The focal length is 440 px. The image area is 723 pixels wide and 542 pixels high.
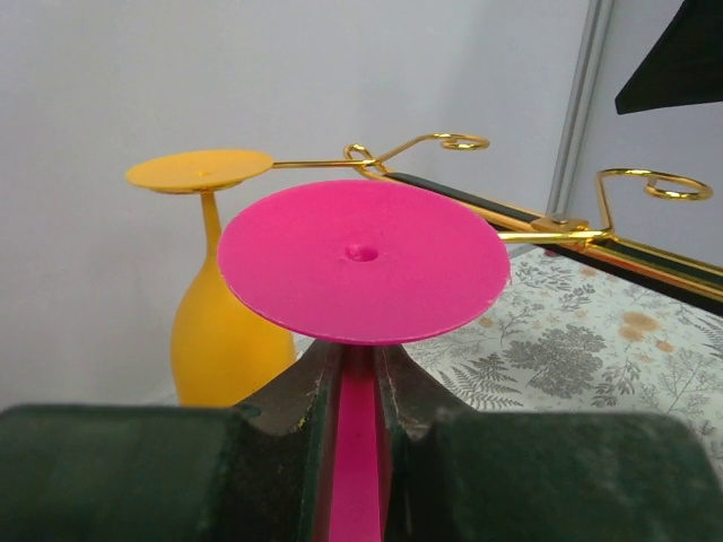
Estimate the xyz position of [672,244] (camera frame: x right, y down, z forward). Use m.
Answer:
(0.506, -0.054, 0.712)

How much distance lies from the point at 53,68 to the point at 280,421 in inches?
14.98

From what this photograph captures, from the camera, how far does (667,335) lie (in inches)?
22.54

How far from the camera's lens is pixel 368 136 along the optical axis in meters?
0.523

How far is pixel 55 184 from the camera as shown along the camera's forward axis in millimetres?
354

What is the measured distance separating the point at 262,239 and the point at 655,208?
0.793 meters

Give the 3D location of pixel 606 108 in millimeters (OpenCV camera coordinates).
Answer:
(405, -282, 728)

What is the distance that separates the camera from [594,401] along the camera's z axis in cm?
47.2

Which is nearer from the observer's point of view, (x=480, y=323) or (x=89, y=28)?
(x=89, y=28)

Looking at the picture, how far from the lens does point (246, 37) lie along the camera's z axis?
39.7 centimetres

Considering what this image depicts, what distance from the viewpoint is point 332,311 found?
0.315 ft

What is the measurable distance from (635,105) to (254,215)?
0.288m

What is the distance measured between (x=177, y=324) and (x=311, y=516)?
21.2 centimetres

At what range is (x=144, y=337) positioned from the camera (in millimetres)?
454

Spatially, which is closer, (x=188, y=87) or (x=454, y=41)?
(x=188, y=87)

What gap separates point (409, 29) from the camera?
19.61 inches
